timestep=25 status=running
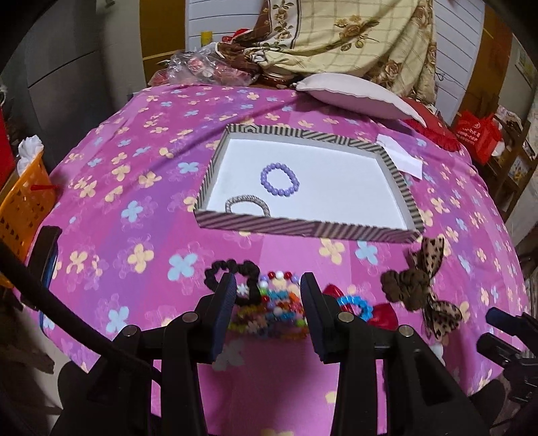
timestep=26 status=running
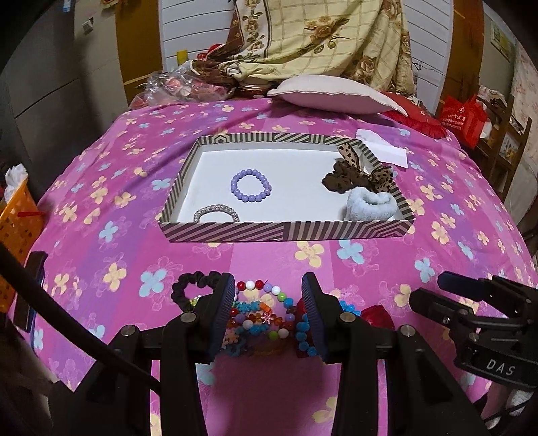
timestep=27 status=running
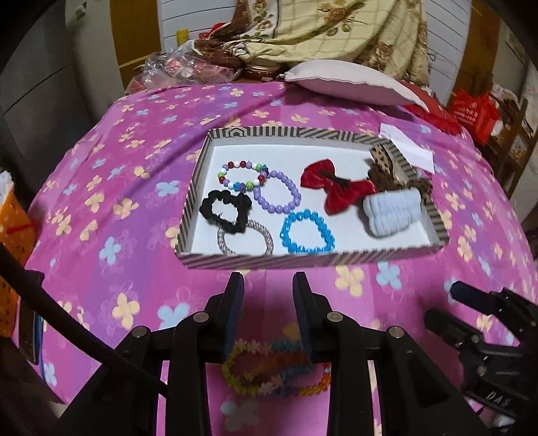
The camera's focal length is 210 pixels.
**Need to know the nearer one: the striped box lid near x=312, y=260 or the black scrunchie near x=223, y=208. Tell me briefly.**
That would be the striped box lid.

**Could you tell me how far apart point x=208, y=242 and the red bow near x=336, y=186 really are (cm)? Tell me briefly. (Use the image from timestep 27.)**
Close to 17.5 centimetres.

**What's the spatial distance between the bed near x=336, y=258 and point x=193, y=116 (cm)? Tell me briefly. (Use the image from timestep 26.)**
About 58.7 centimetres.

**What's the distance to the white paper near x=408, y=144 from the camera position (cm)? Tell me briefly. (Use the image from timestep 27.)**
It's roughly 35.9 centimetres from the lens.

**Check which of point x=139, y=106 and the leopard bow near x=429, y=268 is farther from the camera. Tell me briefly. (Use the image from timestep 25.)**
Point x=139, y=106 is the more distant one.

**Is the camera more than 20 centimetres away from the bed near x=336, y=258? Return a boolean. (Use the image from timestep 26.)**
true

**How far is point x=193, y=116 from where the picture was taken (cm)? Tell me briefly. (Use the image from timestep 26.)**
55.0 centimetres.

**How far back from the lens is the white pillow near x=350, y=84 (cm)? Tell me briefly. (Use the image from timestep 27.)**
I'd say 39.1 centimetres.

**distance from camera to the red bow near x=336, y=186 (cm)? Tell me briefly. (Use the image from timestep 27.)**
It's roughly 25.8 centimetres from the lens.

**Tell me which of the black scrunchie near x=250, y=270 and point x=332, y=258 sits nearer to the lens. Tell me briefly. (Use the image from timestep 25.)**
The black scrunchie near x=250, y=270, I think.

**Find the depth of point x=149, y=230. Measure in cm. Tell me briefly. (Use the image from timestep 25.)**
About 25.7 centimetres from the camera.

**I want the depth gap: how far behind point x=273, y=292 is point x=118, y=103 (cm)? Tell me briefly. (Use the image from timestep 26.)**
Estimated 81.8 centimetres.

